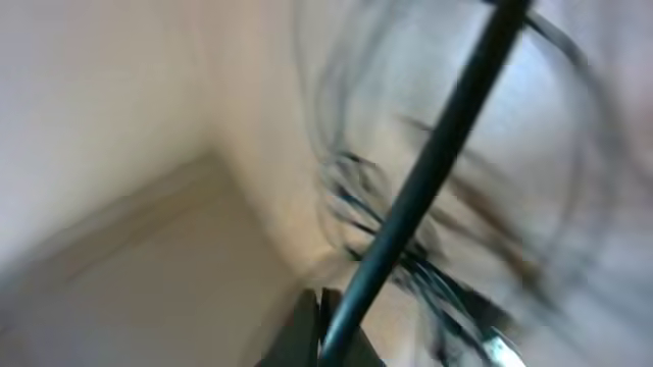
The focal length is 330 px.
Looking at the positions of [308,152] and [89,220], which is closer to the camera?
[308,152]

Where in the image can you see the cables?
(356, 194)

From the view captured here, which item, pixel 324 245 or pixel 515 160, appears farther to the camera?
pixel 324 245

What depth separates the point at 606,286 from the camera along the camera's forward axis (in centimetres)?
13.6

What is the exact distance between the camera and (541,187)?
0.136 metres

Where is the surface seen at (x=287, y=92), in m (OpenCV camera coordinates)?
(-0.031, -0.079, 0.289)

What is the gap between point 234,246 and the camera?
2.883ft

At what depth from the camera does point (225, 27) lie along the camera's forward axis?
0.321 metres

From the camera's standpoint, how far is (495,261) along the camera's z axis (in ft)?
0.604

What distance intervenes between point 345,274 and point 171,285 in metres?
0.563

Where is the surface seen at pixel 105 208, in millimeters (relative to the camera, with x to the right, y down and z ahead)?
(-542, 64, 819)

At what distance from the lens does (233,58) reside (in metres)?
0.354

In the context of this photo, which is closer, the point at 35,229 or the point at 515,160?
the point at 515,160

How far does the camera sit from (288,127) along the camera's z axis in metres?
0.332

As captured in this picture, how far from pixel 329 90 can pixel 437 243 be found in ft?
0.422

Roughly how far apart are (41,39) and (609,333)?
544 millimetres

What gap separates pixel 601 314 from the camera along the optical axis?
5.73 inches

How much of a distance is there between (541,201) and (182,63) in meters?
0.553
